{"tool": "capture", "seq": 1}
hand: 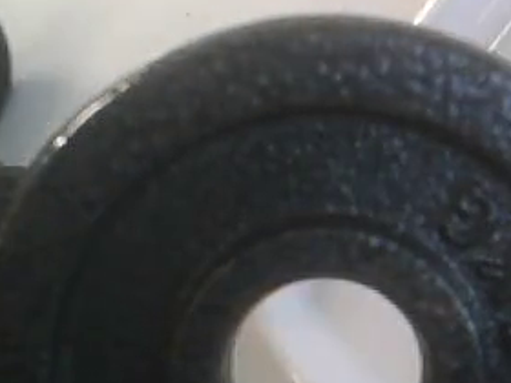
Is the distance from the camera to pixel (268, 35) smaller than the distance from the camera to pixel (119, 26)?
Yes
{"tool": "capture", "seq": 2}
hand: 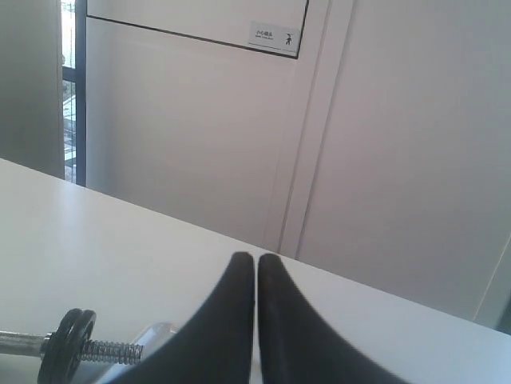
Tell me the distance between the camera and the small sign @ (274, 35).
119.1 cm
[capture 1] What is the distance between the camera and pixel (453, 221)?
9.8 cm
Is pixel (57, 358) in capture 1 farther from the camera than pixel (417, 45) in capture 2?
No
